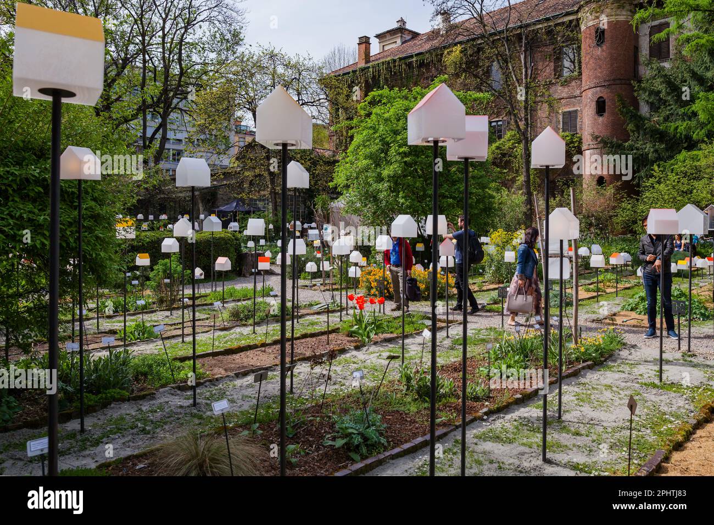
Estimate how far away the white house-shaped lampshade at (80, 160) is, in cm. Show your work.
Opposite edges: (60, 163), (101, 163)
Actual span ≈ 34.3 cm
Apparent span = 101 − 60 = 41 px
Focal length ≈ 530 px
Distance from the camera = focal length × actual span / apparent span = 530 × 34.3 / 41 = 443.4 cm
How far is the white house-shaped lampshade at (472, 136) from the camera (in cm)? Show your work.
Opposite edges: (469, 115), (469, 160)
Actual span ≈ 32.3 cm
Apparent span = 160 − 115 = 45 px
Distance from the camera = focal length × actual span / apparent span = 530 × 32.3 / 45 = 380.4 cm
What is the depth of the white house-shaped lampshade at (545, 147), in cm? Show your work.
Opposite edges: (549, 126), (549, 167)
Actual span ≈ 33.9 cm
Apparent span = 167 − 126 = 41 px
Distance from the camera = focal length × actual span / apparent span = 530 × 33.9 / 41 = 438.2 cm
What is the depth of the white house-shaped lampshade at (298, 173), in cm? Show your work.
Opposite edges: (294, 160), (294, 188)
Actual span ≈ 30.6 cm
Apparent span = 188 − 160 = 28 px
Distance from the camera = focal length × actual span / apparent span = 530 × 30.6 / 28 = 579.2 cm
